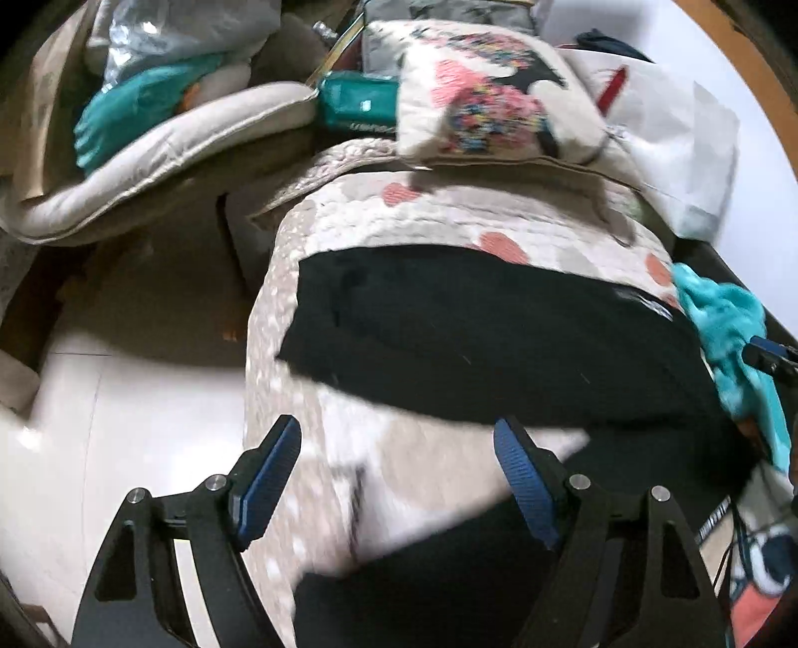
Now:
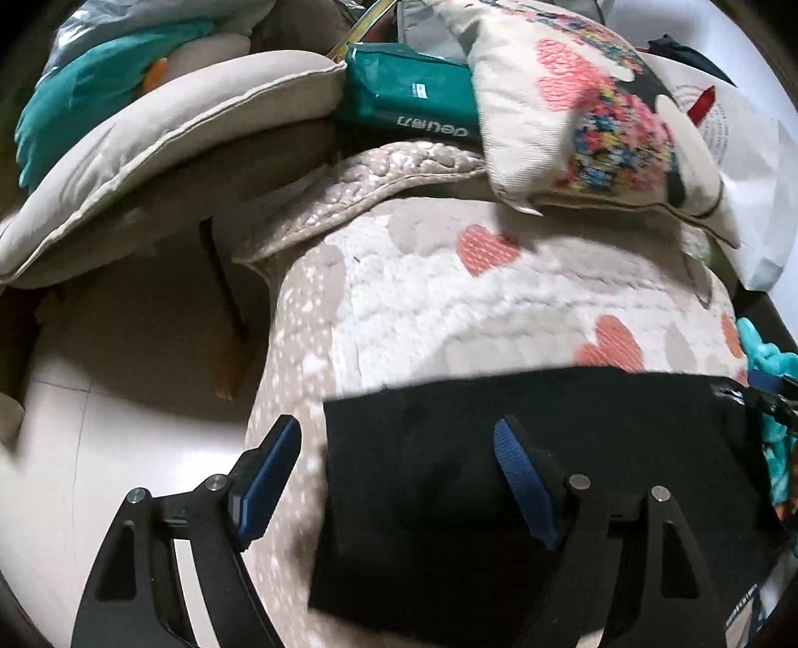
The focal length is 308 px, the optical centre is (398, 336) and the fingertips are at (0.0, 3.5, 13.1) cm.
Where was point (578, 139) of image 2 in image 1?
[456, 122]
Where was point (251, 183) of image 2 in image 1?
[261, 166]
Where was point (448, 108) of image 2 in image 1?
[383, 115]
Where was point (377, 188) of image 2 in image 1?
[337, 168]
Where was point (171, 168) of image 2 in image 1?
[215, 155]
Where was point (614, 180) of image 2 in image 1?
[488, 144]
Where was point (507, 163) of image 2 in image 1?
[407, 142]
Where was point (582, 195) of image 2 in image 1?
[466, 156]
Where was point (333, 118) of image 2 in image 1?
[311, 126]
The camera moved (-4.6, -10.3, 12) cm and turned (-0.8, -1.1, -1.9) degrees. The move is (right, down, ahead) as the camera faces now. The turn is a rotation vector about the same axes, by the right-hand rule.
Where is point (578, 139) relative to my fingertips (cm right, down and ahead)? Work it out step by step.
Same point in image 1: (456, 122)
Lens distortion: too large to triangulate
Depth by eye: about 15.0 cm
Right of the camera: about 12.2 cm
Down from the camera: about -13.4 cm
From the fingertips = (right, down, depth) - fingertips = (12.2, -13.4, 15.0) - (0.0, 3.5, 13.1) = (12.2, -16.9, 1.9) cm
Between the fingers? no
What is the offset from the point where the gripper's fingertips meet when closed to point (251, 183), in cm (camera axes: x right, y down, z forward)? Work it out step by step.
Same point in image 1: (261, 166)
Lens distortion: too large to triangulate
Depth by eye: about 18.8 cm
Right of the camera: about -10.9 cm
Down from the camera: about -11.3 cm
From the fingertips = (right, down, depth) - fingertips = (-10.9, -11.3, 18.8) - (0.0, 3.5, 13.1) = (-10.9, -14.8, 5.7) cm
Between the fingers? no
